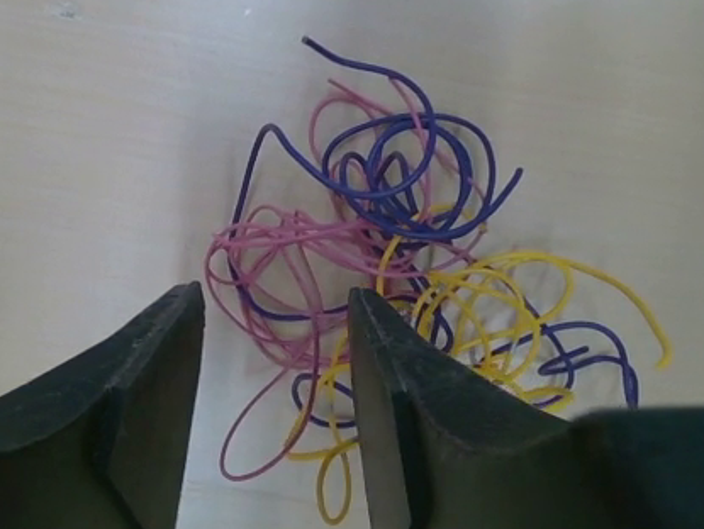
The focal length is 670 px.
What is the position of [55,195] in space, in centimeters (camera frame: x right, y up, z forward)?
(-8.9, 2.1, 19.2)

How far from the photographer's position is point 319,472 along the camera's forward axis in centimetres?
21.4

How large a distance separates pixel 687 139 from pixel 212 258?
0.151m

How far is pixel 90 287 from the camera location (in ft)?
0.646

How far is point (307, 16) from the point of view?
192mm

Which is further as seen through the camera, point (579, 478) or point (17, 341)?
point (17, 341)

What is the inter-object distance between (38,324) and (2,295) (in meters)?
0.014

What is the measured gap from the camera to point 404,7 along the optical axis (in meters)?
0.195

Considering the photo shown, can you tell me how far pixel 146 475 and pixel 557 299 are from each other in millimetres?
153

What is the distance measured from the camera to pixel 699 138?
211 mm

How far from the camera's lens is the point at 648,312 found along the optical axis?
0.217m

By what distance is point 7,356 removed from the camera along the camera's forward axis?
0.197 meters

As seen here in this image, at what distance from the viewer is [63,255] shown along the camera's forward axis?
195mm

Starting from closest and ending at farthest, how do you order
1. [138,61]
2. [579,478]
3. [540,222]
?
[579,478]
[138,61]
[540,222]

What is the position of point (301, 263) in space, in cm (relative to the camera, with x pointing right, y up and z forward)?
(-1.6, 0.0, 20.3)

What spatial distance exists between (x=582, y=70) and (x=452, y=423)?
0.523ft

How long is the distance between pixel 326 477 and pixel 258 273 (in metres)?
0.069

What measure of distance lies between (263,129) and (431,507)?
15.2 centimetres

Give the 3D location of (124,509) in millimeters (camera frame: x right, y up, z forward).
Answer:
(-29, -31, 83)

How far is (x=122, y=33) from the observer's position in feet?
0.613

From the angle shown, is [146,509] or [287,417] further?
[287,417]

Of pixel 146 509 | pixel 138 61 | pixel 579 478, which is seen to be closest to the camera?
pixel 579 478

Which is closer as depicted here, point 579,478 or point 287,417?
point 579,478
